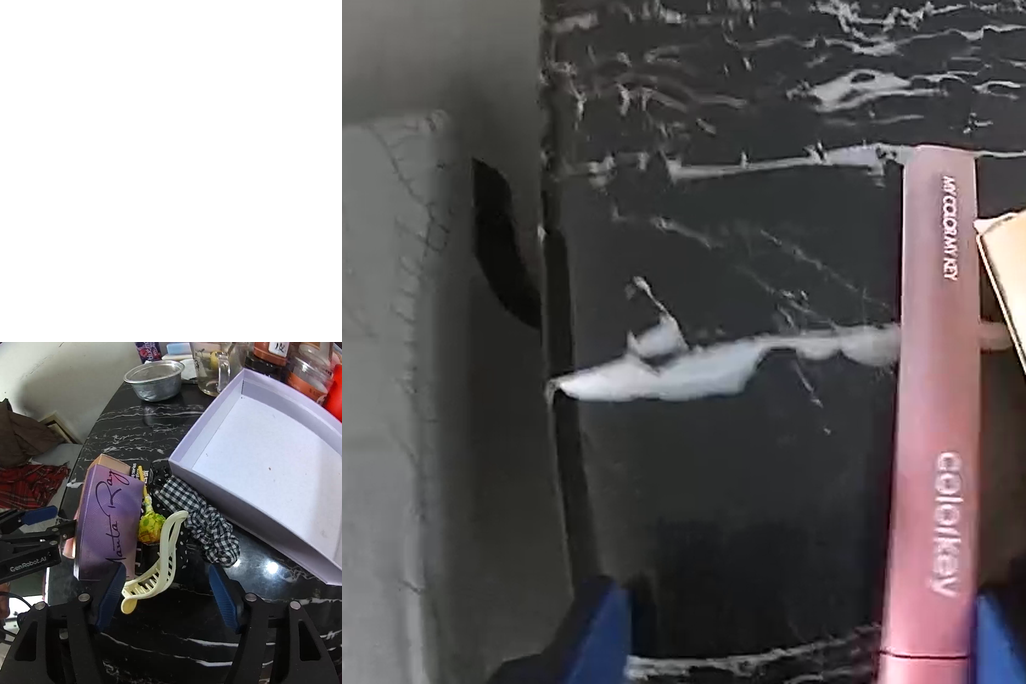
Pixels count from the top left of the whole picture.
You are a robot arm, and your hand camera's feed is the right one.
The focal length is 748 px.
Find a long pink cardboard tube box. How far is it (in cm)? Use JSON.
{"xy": [925, 526], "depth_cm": 12.1}
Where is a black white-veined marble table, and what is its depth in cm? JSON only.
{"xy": [795, 2], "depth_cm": 15.7}
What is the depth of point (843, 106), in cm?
15.0
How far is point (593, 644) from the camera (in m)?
0.102
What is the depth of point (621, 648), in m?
0.113
